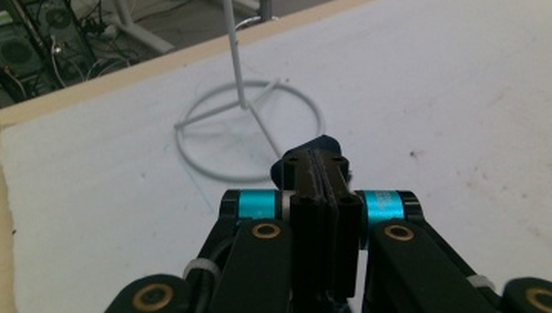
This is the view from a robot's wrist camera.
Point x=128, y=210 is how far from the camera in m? 0.259 m
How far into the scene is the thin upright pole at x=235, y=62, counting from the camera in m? 0.263 m
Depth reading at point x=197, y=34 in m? 1.799 m
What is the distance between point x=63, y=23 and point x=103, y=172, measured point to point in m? 1.410 m
